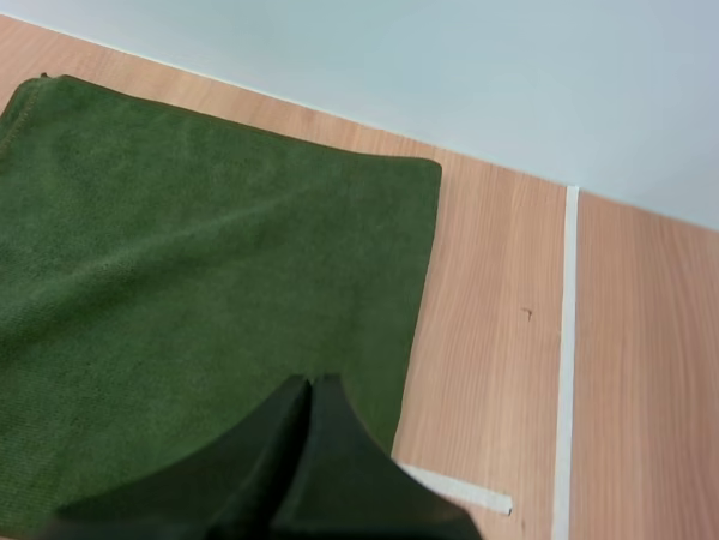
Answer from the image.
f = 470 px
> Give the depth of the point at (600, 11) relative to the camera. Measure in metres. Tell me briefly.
Maybe 0.32 metres.
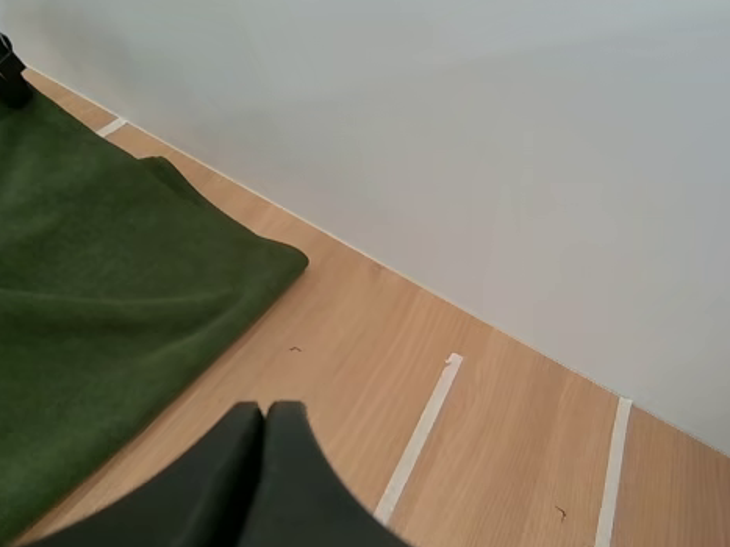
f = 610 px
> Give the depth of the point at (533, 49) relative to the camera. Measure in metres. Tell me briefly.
Maybe 0.44 metres.
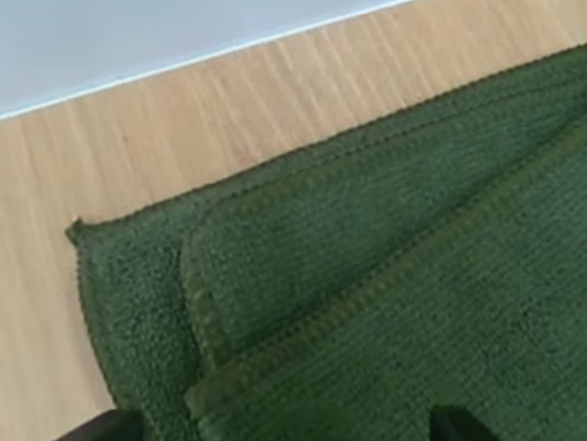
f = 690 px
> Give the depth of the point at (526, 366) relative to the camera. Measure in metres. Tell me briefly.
Maybe 0.15 metres.
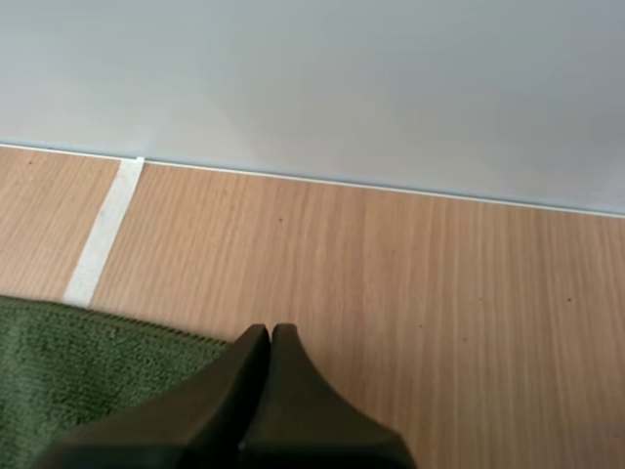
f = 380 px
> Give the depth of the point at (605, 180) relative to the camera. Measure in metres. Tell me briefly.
Maybe 0.13 metres.
